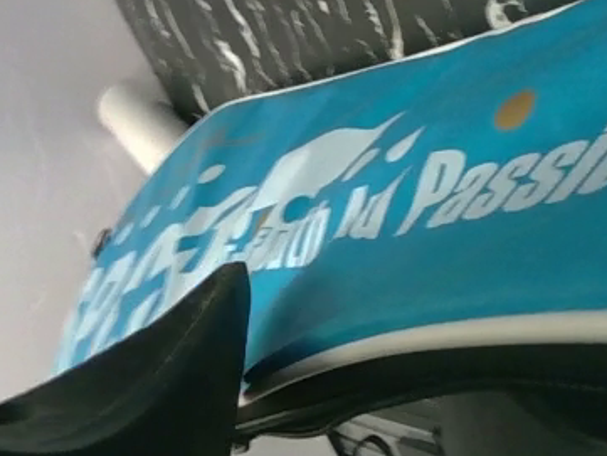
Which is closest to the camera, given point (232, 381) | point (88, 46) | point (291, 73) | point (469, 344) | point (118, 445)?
point (118, 445)

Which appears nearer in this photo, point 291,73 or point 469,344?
point 469,344

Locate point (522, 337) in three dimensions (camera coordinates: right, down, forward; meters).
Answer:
(0.031, 0.016, 0.103)

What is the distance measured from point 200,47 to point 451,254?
0.499 metres

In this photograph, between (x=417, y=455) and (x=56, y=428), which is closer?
(x=56, y=428)

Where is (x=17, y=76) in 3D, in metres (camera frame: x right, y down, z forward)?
(-0.306, -0.163, 0.791)

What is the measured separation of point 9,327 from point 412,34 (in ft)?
1.914

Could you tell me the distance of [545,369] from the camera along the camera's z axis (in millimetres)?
90

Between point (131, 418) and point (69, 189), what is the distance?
29.73 inches

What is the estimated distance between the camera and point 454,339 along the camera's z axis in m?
0.113

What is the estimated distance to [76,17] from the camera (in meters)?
0.817

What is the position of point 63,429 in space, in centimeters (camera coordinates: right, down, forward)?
(-2.2, 1.9, 7.0)

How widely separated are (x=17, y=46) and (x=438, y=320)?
0.782 m

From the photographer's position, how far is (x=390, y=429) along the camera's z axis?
25.83 inches

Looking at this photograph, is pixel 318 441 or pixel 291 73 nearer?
pixel 291 73

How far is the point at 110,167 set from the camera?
806 mm

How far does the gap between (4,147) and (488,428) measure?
771 millimetres

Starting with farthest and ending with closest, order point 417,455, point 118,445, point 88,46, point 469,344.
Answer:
point 88,46, point 417,455, point 469,344, point 118,445

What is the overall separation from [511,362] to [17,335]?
29.20 inches

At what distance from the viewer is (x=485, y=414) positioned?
95mm

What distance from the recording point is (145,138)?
0.756 m

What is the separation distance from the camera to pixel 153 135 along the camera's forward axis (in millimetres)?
756

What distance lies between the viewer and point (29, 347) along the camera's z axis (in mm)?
761
